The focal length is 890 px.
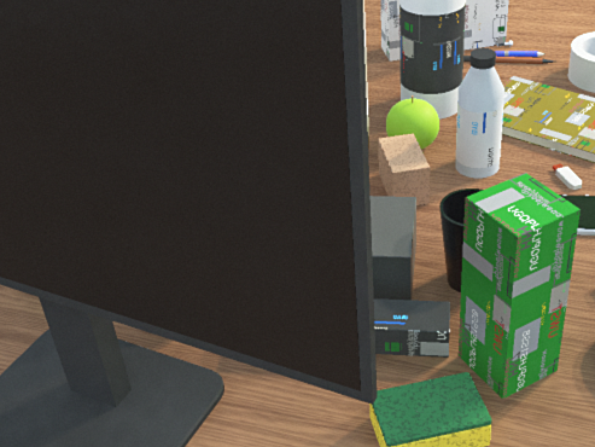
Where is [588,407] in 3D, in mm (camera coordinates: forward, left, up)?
(807, -269, -170)

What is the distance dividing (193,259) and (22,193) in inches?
6.17

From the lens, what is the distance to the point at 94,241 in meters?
0.690

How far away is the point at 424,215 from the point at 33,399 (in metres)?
0.492

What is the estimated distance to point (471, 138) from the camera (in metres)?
1.092

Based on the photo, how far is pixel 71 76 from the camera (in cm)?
59.6

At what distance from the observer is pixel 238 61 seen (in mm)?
522

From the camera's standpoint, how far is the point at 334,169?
0.534m

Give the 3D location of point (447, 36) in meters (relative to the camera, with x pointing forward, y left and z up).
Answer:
(1.177, -0.198, 0.247)

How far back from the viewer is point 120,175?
631mm

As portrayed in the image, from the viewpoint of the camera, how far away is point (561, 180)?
1.100 m

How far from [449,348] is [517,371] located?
0.089 m

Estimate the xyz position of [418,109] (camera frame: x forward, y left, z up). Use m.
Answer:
(1.147, -0.156, 0.148)

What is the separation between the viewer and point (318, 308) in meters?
0.612

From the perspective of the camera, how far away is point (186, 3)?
0.516 meters

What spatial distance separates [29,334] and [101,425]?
17.8cm
